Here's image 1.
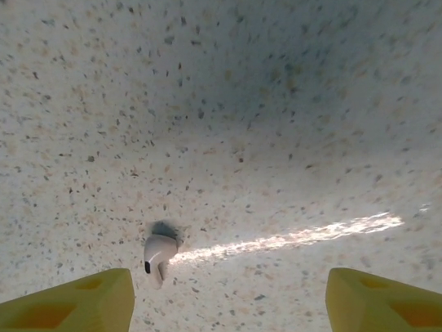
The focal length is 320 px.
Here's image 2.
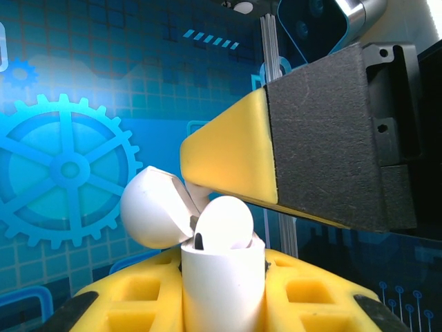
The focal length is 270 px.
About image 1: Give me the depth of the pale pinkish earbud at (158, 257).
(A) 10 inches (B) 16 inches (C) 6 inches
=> C
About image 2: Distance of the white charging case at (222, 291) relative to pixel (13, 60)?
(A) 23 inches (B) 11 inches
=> A
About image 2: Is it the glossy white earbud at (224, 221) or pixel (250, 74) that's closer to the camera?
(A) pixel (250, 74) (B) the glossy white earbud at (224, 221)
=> B
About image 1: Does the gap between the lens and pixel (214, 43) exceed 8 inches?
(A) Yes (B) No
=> B
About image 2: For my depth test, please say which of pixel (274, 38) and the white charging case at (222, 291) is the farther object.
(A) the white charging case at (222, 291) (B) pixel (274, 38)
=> B
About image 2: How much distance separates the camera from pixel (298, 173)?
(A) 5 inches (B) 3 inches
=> B
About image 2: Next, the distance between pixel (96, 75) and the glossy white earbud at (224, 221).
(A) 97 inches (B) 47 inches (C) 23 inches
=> C
